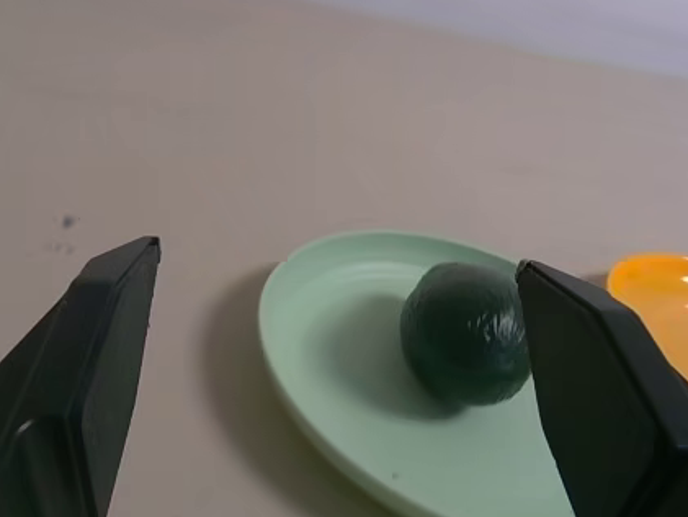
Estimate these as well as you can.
(1) How much distance separates the camera from point <118, 370>, in inches? Number only.
Solution: 3.8
(2) I want to know how far point <590, 40> is from the camera. Measure in inches. Number only.
Solution: 33.3
(3) If I'm looking through this camera, how far away is point <548, 352>, in inches? Number only.
Solution: 4.6
(4) Any idea how far point <118, 370> is from point <223, 386>, in inches? Number only.
Solution: 5.8
(5) what depth is point <13, 431> at
Measure in inches. Number only.
Solution: 2.9
(6) In this picture, how far from the camera is point <661, 18>, in inches? Number only.
Solution: 33.2
(7) How far into the scene is point <574, 313>, counting from the camera, in inches? Number only.
Solution: 4.3
